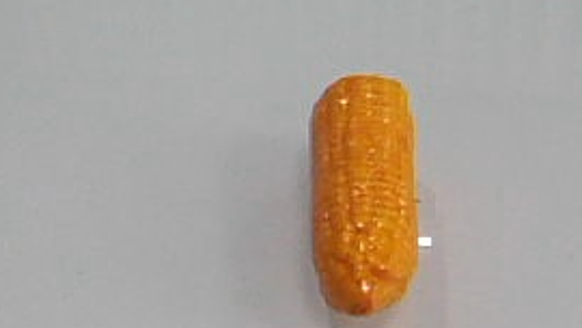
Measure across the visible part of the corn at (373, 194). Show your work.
Real size ≈ 4.0 cm
Endpoints: (313, 197), (418, 193)
Size in the image = √((418 − 313)² + (197 − 193)²) = 105 px
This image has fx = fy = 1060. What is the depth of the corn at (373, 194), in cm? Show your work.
Depth = focal length × real size ÷ size in the image = 1060 × 4.0 ÷ 105 = 40.4 cm
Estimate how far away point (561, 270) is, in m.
0.413
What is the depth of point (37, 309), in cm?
38.9
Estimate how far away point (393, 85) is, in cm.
45.3
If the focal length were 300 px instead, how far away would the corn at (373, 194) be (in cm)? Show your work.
Depth = focal length × real size ÷ size in the image = 300 × 4.0 ÷ 105 = 11.4 cm
